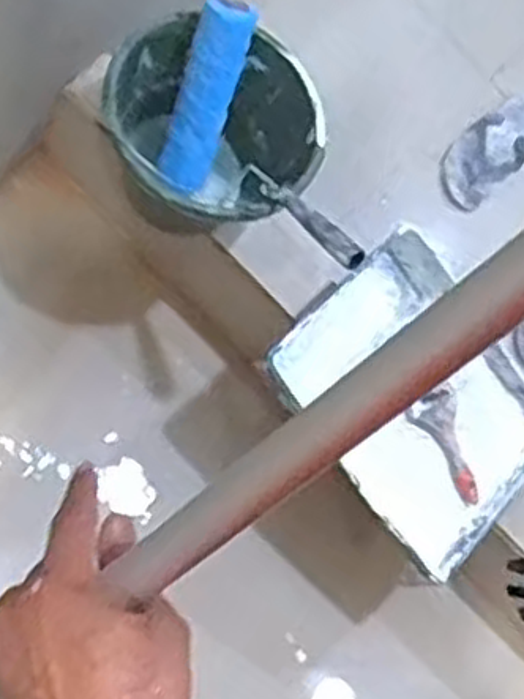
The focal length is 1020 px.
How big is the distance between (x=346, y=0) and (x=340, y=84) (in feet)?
0.432

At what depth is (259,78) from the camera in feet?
3.931

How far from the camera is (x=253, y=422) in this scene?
1.396 metres

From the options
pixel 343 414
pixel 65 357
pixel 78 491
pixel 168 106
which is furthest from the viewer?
pixel 65 357

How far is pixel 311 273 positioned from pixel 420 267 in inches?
5.68

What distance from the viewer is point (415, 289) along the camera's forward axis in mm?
1328

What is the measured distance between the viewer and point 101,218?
1378 millimetres

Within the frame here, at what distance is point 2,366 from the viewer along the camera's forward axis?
50.52 inches

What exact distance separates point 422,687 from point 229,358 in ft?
1.751

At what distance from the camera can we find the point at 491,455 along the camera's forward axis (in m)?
1.295

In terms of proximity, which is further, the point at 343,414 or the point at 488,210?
the point at 488,210

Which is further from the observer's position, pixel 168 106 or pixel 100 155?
pixel 100 155

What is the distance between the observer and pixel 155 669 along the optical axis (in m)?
0.427

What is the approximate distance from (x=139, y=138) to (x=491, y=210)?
2.149ft

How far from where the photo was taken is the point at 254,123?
1222 millimetres

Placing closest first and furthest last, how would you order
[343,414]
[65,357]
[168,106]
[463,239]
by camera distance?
[343,414] < [168,106] < [65,357] < [463,239]

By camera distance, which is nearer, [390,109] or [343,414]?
[343,414]

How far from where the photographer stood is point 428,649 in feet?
4.666

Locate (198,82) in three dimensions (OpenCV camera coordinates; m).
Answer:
(-0.072, -0.301, 1.156)

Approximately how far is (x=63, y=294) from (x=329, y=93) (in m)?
0.598

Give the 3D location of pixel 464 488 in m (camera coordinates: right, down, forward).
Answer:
(0.254, 0.174, 1.276)

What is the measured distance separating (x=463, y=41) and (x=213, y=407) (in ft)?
2.508

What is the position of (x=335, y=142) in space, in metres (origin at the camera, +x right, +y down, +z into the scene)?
(0.112, -0.316, 1.565)
